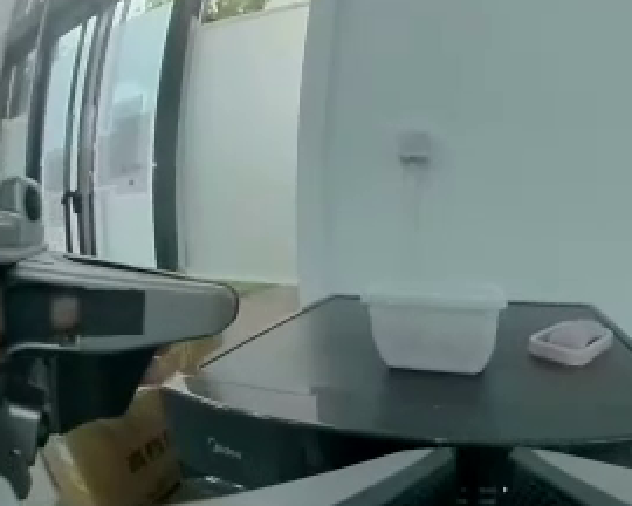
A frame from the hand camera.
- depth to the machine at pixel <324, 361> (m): 0.47
